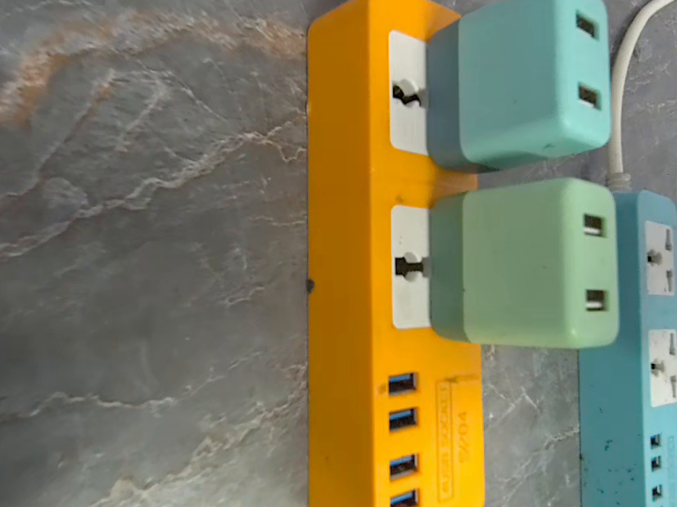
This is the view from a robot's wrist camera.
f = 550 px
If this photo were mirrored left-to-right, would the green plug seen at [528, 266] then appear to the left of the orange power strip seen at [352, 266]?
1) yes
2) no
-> 1
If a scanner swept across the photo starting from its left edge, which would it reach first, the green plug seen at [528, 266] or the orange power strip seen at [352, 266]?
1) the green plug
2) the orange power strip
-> 2
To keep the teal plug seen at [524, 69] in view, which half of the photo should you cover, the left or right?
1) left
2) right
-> 1
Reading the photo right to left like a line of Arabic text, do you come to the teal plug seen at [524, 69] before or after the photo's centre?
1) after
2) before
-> 2
